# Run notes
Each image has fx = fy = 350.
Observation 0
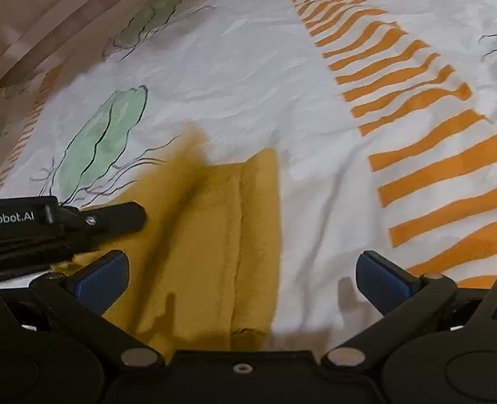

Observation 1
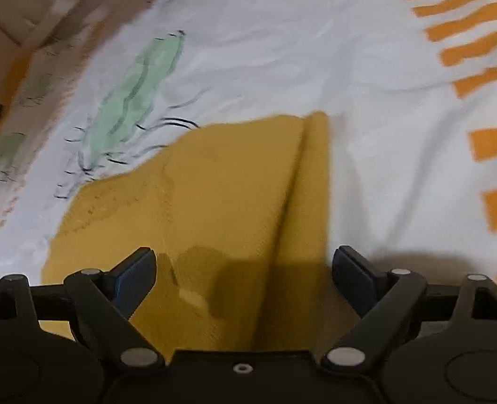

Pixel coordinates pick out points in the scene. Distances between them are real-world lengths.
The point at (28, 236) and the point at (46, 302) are 464 mm apart.
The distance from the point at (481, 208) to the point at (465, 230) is 10 mm.
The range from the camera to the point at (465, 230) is 107 mm.
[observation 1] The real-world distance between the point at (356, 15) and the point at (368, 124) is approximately 110 mm.
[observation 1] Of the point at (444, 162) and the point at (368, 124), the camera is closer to the point at (444, 162).
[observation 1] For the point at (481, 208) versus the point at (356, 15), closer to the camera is the point at (481, 208).
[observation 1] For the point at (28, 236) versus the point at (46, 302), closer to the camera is the point at (46, 302).
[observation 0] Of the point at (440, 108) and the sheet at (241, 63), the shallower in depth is the point at (440, 108).
